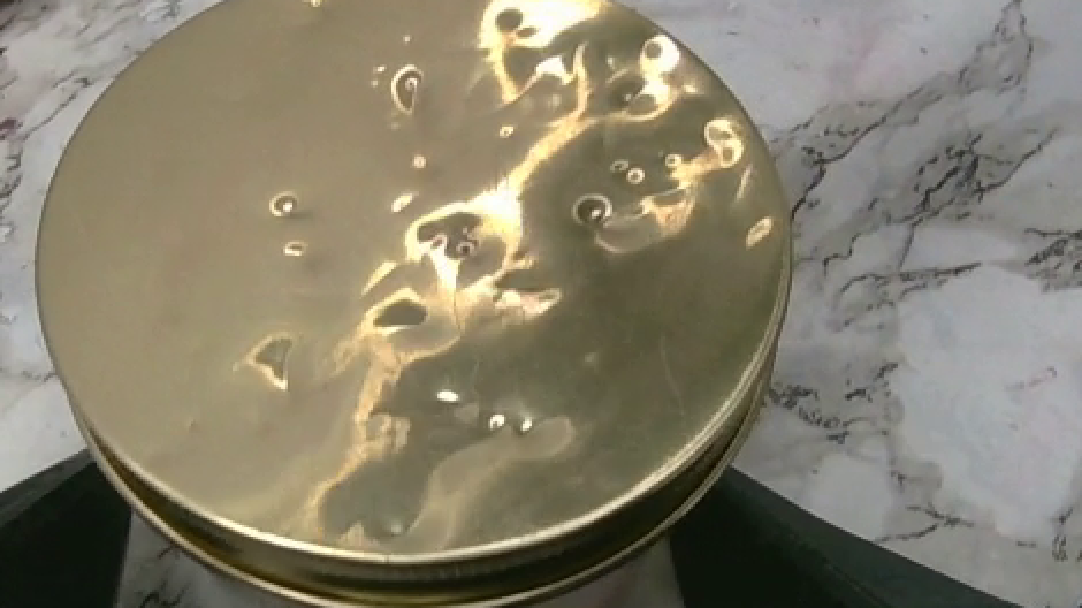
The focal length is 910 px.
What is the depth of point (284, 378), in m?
0.090
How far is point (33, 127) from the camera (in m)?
0.192
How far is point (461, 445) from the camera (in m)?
0.086
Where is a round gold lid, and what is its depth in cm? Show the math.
Position in the image: (415, 245)
Edges: (37, 267), (788, 267)
Apparent span = 788 - 37 = 751 px
Actual span ≈ 8.0 cm
Distance = focal length × actual span / apparent span = 910 × 8.0 / 751 = 9.7 cm
